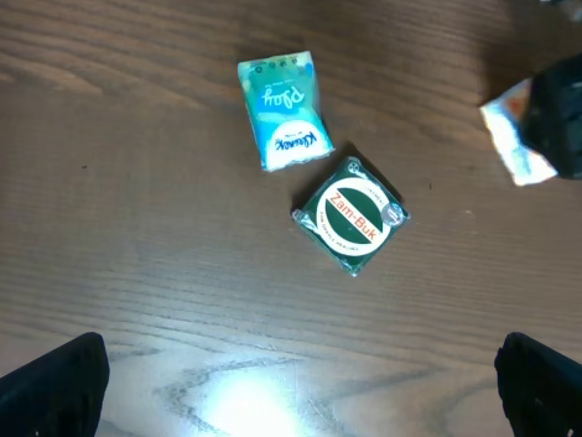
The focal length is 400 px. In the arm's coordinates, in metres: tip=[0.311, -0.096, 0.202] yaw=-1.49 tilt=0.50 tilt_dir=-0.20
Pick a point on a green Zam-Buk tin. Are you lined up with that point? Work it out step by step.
Green Zam-Buk tin: at (353, 214)
Spot straight below the gripper: (257, 265)
Error right in the picture ≈ 0.067 m
Error up in the picture ≈ 0.039 m
Picture right, in the arm's axes = (cos(yaw), sin(yaw)) = (cos(-1.49), sin(-1.49)) = (0.081, -0.997)
Picture up, in the arm's axes = (-sin(yaw), cos(yaw)) = (0.997, 0.081)
Move = error right × picture right + error up × picture up = 0.067 × (0.081, -0.997) + 0.039 × (0.997, 0.081) = (0.044, -0.064) m
Goal = tip + move = (0.311, -0.096) + (0.044, -0.064) = (0.355, -0.160) m
Length of the move = √(0.044² + (-0.064)²) = 0.078 m
Lined up (within 0.02 m)? 0.078 ≥ 0.02, so no
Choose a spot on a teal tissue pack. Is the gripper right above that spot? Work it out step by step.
Teal tissue pack: at (279, 77)
Spot straight below the gripper: (257, 265)
Error right in the picture ≈ 0.011 m
Error up in the picture ≈ 0.132 m
Picture right, in the arm's axes = (cos(yaw), sin(yaw)) = (cos(-1.49), sin(-1.49)) = (0.081, -0.997)
Picture up, in the arm's axes = (-sin(yaw), cos(yaw)) = (0.997, 0.081)
Move = error right × picture right + error up × picture up = 0.011 × (0.081, -0.997) + 0.132 × (0.997, 0.081) = (0.132, 0.000) m
Goal = tip + move = (0.311, -0.096) + (0.132, 0.000) = (0.443, -0.096) m
Length of the move = √(0.132² + 0.000²) = 0.132 m
Lined up (within 0.02 m)? 0.132 ≥ 0.02, so no
